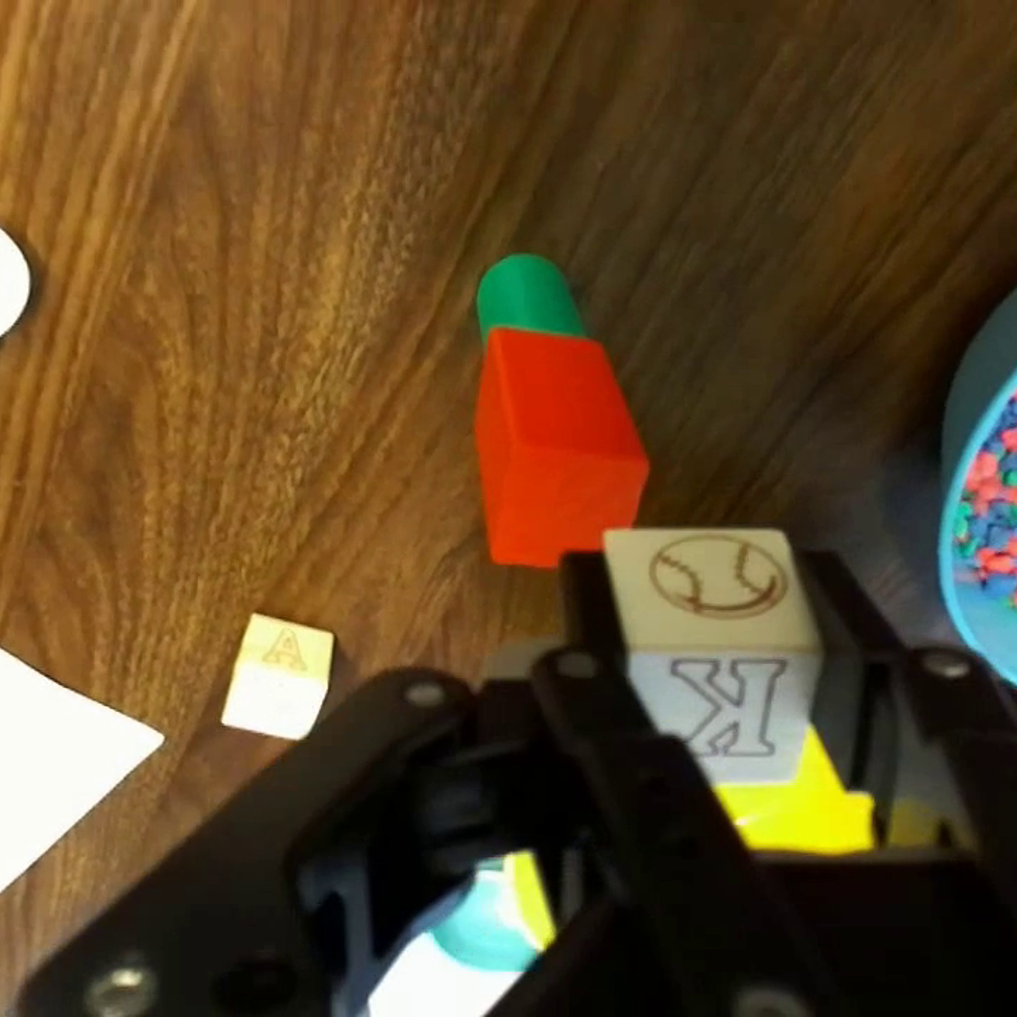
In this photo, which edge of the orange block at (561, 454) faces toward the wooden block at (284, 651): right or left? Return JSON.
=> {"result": "left"}
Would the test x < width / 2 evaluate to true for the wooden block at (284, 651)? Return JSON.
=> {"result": "yes"}
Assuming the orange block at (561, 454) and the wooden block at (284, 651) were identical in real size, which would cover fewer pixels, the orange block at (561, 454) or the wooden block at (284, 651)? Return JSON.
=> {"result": "the wooden block"}
